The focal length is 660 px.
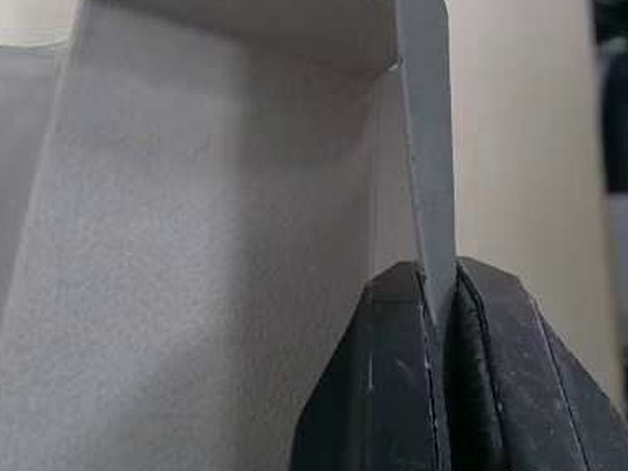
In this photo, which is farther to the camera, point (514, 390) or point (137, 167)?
point (137, 167)

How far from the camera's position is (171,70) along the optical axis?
12.4cm

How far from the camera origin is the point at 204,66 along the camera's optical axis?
4.89 inches

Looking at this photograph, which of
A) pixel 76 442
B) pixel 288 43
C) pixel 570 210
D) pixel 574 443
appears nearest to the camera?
pixel 574 443

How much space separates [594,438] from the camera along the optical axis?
0.060 metres

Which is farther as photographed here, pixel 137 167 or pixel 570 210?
pixel 570 210

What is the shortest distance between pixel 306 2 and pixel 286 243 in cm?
4.8

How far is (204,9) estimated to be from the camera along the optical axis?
125 millimetres

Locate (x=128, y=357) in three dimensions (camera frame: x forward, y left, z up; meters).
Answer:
(0.101, 0.028, -0.019)

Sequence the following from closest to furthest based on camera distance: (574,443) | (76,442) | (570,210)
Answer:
(574,443), (76,442), (570,210)

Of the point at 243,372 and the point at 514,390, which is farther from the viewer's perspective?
the point at 243,372

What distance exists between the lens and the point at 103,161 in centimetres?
12.1

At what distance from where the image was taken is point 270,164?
0.389 feet

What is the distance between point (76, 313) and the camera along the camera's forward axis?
4.14 inches

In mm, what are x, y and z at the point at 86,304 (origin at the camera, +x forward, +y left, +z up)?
(105, 36, -11)

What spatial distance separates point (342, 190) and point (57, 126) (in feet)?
0.187

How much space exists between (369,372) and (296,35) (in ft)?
0.263

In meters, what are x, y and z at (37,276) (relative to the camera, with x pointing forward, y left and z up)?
(0.111, 0.046, -0.007)

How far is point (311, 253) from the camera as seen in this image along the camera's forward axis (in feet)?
0.374

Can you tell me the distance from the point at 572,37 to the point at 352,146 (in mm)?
103

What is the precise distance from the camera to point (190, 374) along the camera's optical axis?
4.10 inches

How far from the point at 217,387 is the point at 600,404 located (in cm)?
6.2
